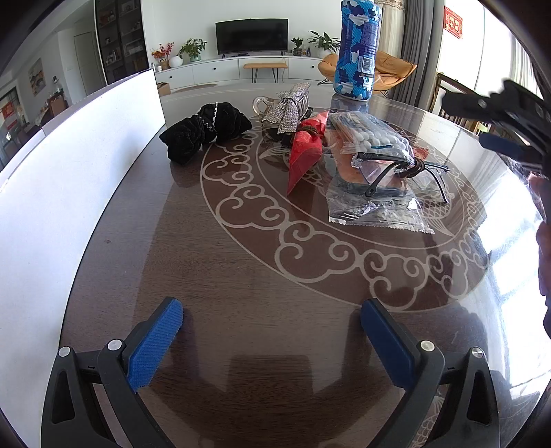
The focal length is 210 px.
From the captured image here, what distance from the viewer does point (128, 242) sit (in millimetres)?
142

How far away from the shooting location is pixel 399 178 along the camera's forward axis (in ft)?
0.546

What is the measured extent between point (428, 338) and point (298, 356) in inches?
3.43

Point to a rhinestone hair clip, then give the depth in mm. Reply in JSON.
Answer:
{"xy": [289, 108], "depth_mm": 187}

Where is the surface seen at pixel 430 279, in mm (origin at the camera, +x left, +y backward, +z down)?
(-118, -121, 30)

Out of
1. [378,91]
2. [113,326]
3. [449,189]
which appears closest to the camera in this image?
[113,326]

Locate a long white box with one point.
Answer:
(69, 172)

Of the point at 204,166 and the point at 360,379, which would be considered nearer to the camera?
the point at 360,379

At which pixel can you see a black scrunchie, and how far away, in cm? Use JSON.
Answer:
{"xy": [206, 129], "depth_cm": 19.3}

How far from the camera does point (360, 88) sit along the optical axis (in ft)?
1.060

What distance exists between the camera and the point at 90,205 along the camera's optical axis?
14.0 centimetres

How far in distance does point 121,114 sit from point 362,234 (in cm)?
27.1

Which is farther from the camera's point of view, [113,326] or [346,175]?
[346,175]

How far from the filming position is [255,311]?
4.50 inches

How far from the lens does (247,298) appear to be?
118 mm

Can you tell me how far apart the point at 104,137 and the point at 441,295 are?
325 millimetres

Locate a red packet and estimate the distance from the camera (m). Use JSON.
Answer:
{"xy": [305, 151], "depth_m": 0.149}

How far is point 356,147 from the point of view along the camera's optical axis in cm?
15.2

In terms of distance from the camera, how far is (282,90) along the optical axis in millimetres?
371

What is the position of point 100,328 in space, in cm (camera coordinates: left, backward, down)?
(11.5, -10.0, 6.1)
